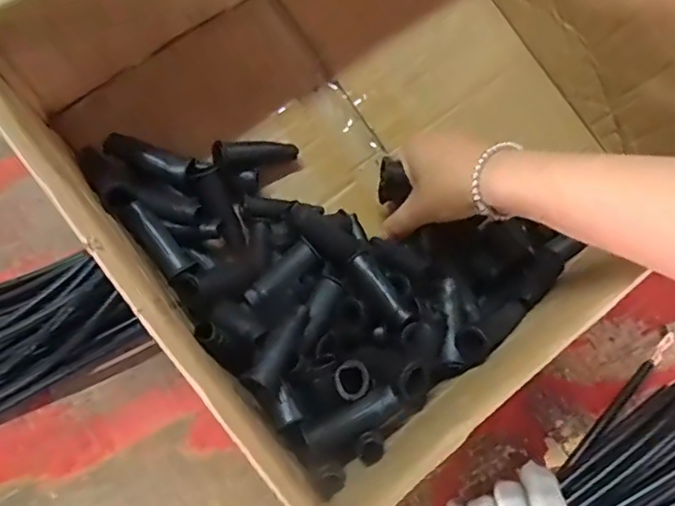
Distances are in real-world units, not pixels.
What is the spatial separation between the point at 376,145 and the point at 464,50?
0.464 feet

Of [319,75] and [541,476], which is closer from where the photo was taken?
[541,476]

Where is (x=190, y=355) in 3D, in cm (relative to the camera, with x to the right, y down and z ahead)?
(-7.4, 5.1, 29.1)

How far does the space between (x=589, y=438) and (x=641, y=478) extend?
0.047 m

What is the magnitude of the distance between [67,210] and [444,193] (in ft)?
0.766

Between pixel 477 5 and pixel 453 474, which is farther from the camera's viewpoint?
pixel 477 5

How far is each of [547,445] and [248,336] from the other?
255 mm

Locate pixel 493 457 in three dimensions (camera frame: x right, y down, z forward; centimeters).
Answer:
(12.1, 16.0, 45.2)

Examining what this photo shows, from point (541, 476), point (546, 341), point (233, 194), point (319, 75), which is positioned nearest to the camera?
point (546, 341)

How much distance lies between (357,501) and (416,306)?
143mm

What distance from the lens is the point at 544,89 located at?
1.724 feet

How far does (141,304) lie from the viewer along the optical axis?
28.5cm

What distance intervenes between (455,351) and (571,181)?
5.32 inches

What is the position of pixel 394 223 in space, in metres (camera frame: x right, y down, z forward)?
(0.043, -0.022, 0.438)

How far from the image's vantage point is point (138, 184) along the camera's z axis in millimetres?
420

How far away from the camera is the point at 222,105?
47.3 cm

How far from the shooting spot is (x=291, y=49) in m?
0.478

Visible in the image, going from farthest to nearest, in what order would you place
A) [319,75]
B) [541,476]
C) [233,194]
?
[319,75], [233,194], [541,476]

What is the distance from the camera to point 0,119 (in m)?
0.283

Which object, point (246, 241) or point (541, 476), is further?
point (246, 241)

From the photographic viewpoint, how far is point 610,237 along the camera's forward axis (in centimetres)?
31.5

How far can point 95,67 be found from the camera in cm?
41.7

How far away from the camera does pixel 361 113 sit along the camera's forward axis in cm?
48.4
